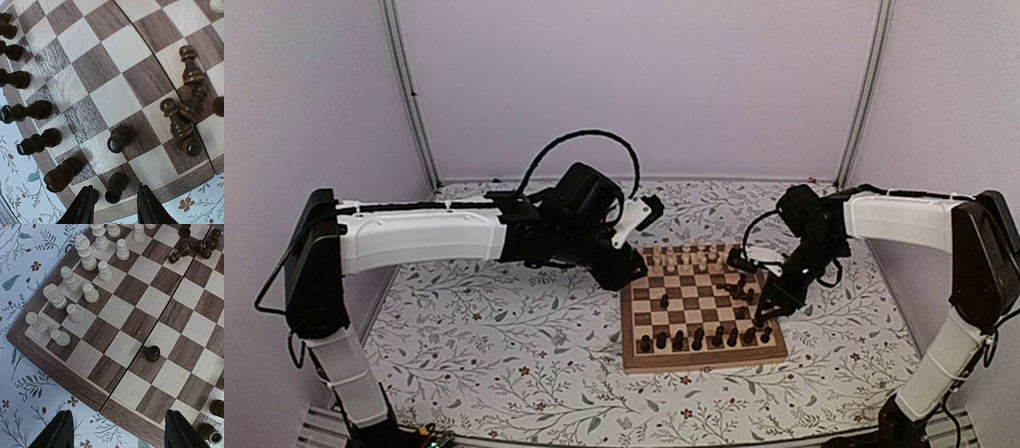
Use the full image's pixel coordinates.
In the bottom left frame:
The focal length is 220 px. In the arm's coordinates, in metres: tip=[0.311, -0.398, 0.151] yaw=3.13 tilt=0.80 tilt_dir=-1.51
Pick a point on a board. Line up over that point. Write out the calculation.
Board: at (127, 313)
Going straight down, the gripper lands at: (128, 403)
Gap right in the image ≈ -0.001 m
Gap up in the image ≈ 0.094 m
Image right, in the arm's axes = (cos(yaw), sin(yaw)) = (cos(3.13), sin(3.13)) = (-1.000, 0.012)
Image up, in the arm's axes = (-sin(yaw), cos(yaw)) = (-0.012, -1.000)
Move = gap right × image right + gap up × image up = -0.001 × (-1.000, 0.012) + 0.094 × (-0.012, -1.000) = (0.000, -0.094) m
Target = tip + move = (0.311, -0.398) + (0.000, -0.094) = (0.311, -0.492) m
Distance to move = √(0.000² + (-0.094)²) = 0.094 m
Already lined up (within 0.02 m)? 0.094 ≥ 0.02, so no
